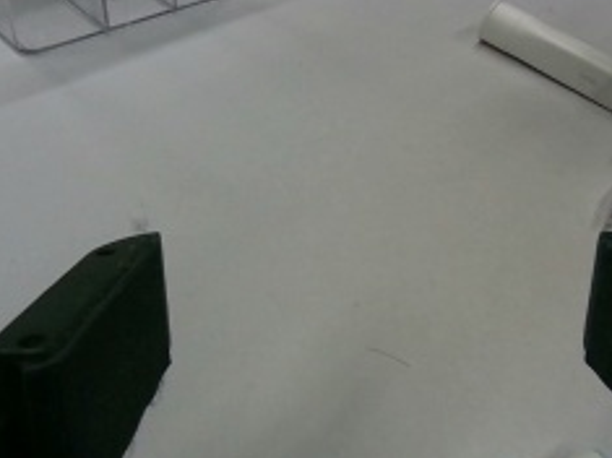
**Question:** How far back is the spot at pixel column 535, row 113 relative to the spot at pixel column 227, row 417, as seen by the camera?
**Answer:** 13.1 centimeters

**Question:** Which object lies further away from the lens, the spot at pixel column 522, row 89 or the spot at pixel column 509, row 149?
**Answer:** The spot at pixel column 522, row 89

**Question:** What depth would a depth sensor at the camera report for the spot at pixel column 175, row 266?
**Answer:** 19.5 centimeters

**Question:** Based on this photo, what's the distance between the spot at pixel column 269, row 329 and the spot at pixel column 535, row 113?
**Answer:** 19.6 centimeters

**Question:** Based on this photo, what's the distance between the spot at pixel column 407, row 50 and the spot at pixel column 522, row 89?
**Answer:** 6.8 centimeters

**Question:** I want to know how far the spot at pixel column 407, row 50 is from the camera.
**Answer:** 31.7 centimeters

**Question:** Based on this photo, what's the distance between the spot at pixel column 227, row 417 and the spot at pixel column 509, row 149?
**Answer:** 18.4 centimeters

